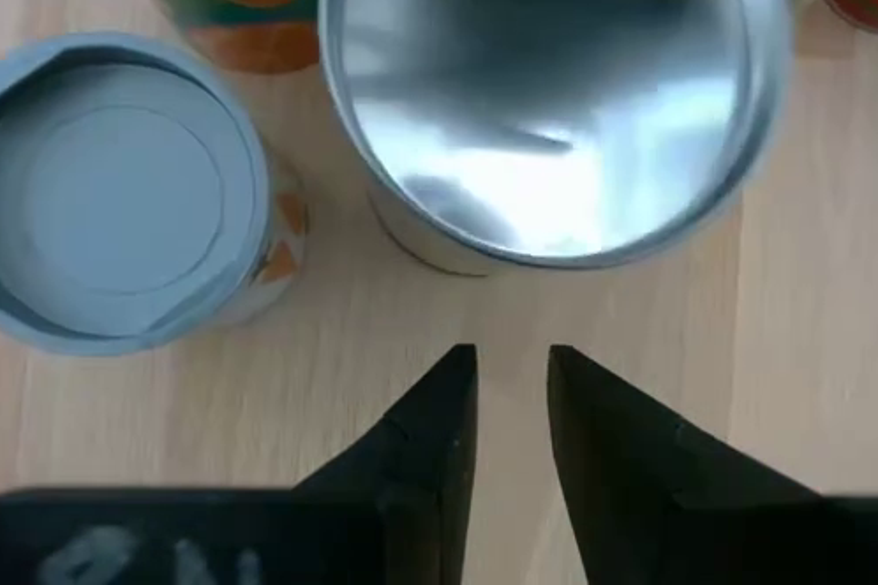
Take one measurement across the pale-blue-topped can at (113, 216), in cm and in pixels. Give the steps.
True size ≈ 6.3 cm
Edge pixels: (55, 38), (155, 344)
Apparent size = √((155 − 55)² + (344 − 38)²) = 322 px
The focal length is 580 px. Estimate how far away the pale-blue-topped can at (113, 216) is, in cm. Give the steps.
Depth = focal length × true size / apparent size = 580 × 6.3 / 322 = 11.3 cm
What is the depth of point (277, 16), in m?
0.14
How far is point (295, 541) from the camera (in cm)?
3.4
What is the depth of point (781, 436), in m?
0.23
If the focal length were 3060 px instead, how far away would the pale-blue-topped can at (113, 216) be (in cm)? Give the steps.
Depth = focal length × true size / apparent size = 3060 × 6.3 / 322 = 59.9 cm
